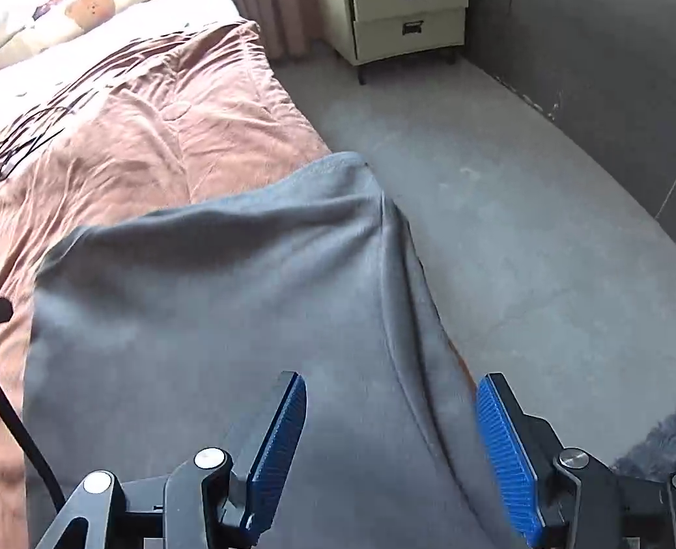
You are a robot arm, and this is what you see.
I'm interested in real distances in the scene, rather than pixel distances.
The distance of the point at [650, 367] from the point at [291, 317] is about 34.7 in.
The distance separating the point at [432, 116] and the point at [534, 324] is roughly 33.3 in.
Checking the point at [650, 367] against the point at [291, 317], the one with less depth is the point at [291, 317].
